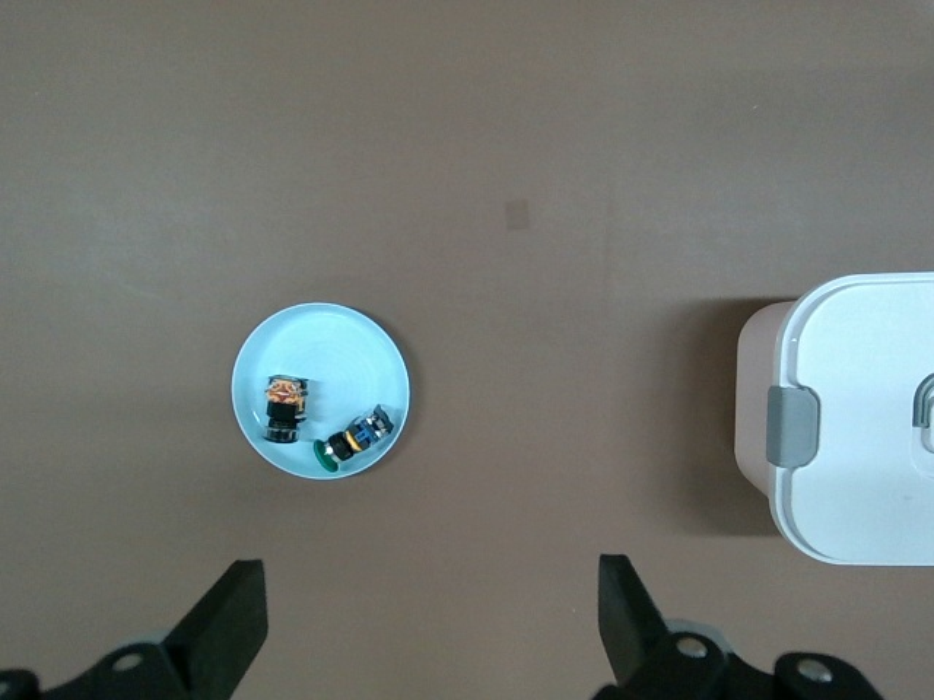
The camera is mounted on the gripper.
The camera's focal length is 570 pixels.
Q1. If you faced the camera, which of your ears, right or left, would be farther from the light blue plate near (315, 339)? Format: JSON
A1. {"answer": "left"}

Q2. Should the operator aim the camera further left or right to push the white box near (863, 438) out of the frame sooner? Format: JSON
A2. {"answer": "left"}

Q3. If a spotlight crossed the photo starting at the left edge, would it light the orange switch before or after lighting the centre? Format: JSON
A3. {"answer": "before"}

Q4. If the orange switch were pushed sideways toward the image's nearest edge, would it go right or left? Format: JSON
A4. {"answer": "left"}

